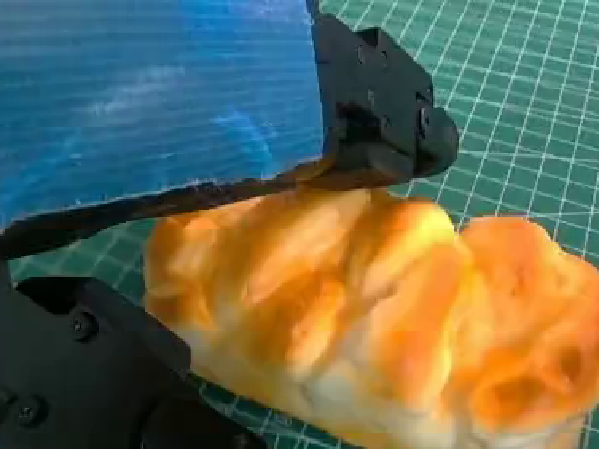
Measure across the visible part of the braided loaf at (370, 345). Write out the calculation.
Actual span ≈ 5.6 cm
Opposite edges: (342, 439), (416, 199)
Apparent span = √((416 - 342)² + (439 - 199)²) = 251 px
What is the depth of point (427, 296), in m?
0.128
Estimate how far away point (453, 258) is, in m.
0.132
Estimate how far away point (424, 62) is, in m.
0.237
